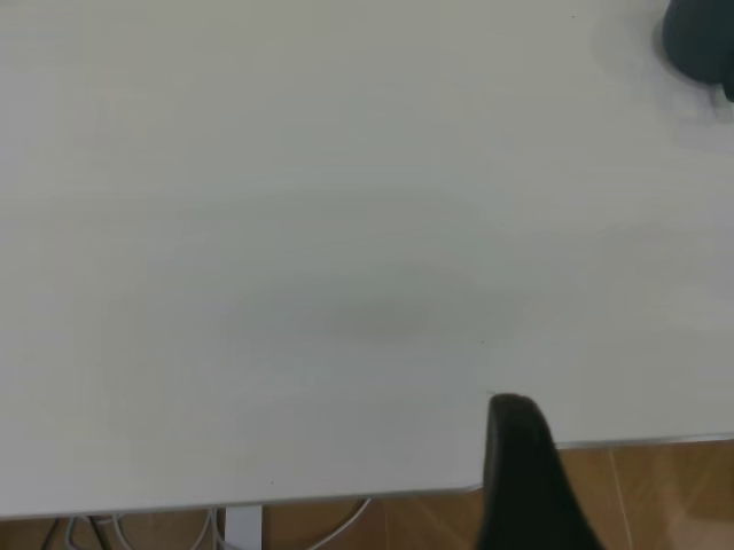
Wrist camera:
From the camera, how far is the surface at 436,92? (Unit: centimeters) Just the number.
53.0
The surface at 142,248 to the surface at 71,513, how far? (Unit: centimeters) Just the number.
17.0
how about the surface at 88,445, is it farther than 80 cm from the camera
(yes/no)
no
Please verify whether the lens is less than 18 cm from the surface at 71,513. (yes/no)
no
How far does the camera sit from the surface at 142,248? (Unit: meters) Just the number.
0.469
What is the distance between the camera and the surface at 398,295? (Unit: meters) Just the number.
0.460
